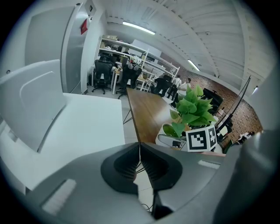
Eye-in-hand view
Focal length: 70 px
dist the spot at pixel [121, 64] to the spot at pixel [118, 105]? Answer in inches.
I'd say 99.5 inches.

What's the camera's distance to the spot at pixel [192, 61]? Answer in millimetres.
Its depth is about 2447 millimetres.

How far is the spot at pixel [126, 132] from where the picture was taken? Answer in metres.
Somewhere near 1.162 metres.

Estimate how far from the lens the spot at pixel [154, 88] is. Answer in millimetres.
Approximately 2299 millimetres.

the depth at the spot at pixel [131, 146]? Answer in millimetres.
It's roughly 91 millimetres from the lens.

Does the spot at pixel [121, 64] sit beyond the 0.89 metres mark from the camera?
Yep

